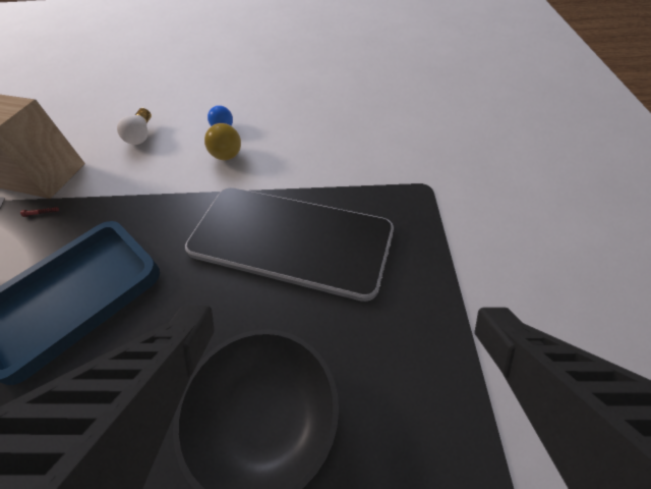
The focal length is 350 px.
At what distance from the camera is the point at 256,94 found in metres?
0.421

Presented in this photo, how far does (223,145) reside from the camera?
327 mm

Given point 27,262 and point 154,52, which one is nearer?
point 27,262

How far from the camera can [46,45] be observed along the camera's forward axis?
0.528 metres

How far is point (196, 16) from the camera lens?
22.22 inches

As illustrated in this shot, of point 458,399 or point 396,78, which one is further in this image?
point 396,78

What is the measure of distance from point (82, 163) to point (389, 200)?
308 millimetres

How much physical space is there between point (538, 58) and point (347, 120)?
0.270 metres

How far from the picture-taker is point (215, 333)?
0.242 meters

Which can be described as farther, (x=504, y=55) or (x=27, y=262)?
(x=504, y=55)

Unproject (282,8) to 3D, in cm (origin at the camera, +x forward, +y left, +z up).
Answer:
(56.8, 7.0, 38.2)

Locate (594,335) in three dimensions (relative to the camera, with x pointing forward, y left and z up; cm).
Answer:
(23.1, -17.7, -6.0)

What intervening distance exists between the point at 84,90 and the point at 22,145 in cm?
19.3

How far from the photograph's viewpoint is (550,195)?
305mm

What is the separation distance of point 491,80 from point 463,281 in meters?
0.287

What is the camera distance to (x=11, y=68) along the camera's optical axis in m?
0.489

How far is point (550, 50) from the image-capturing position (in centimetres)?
45.0
